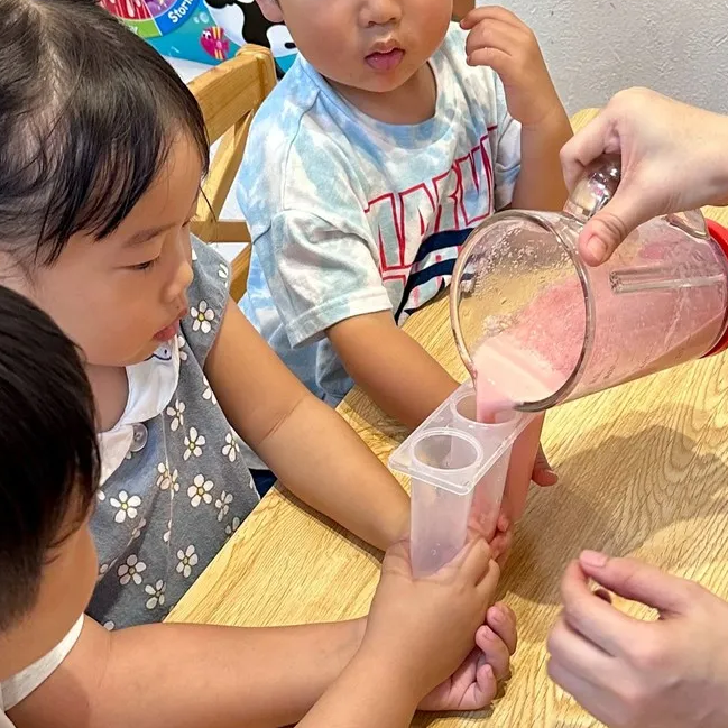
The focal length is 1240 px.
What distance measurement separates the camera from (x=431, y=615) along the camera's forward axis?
0.69 m

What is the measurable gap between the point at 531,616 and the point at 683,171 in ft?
0.96

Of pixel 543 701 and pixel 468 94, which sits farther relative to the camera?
pixel 468 94

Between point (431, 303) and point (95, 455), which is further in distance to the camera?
point (431, 303)

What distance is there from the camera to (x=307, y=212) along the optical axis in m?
1.06

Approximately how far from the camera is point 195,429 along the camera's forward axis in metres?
0.97

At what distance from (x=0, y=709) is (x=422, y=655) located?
0.75ft

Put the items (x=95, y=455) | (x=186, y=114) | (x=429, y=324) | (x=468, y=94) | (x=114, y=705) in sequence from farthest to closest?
1. (x=468, y=94)
2. (x=429, y=324)
3. (x=186, y=114)
4. (x=114, y=705)
5. (x=95, y=455)

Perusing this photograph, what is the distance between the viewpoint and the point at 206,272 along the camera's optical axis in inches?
38.1

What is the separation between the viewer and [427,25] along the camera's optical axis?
3.52 ft

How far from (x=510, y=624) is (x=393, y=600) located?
0.07 meters

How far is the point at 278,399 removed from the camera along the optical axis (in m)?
0.93

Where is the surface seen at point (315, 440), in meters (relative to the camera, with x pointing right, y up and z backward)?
(-0.03, -0.05, -0.88)

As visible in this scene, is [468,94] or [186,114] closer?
[186,114]

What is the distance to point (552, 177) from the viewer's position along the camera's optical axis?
3.98ft

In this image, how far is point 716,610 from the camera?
2.01ft

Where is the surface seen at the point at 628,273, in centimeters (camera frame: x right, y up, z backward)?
(17, 6, -78)

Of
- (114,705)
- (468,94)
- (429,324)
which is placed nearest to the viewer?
(114,705)

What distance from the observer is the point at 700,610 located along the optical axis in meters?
0.61

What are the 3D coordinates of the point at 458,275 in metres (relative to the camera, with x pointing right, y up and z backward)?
(0.06, 0.05, -0.73)

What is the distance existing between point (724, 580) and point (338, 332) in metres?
0.38

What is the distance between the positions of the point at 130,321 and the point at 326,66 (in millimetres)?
384

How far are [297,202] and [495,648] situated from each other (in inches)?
19.4
